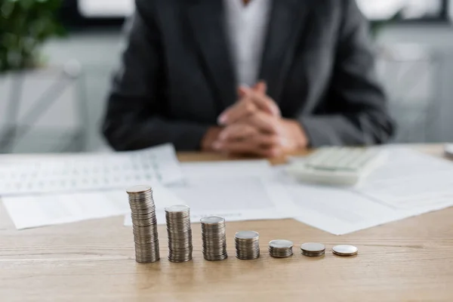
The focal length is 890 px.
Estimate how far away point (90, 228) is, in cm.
94.9
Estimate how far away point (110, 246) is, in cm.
89.2
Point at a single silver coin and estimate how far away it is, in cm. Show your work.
Location: (345, 250)
Opposite edges: (332, 249), (358, 251)
Apparent span = sqrt((358 - 332)^2 + (251 - 249)^2) = 26 px
Real span ≈ 2.5 cm
Depth = focal length * real span / apparent span = 890 * 2.5 / 26 = 85.6 cm
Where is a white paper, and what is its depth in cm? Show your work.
Location: (75, 206)
Opposite edges: (8, 212), (176, 197)
Apparent span = sqrt((176 - 8)^2 + (212 - 197)^2) = 169 px
Real span ≈ 19.3 cm
Depth = focal length * real span / apparent span = 890 * 19.3 / 169 = 101.6 cm
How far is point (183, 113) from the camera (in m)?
1.506
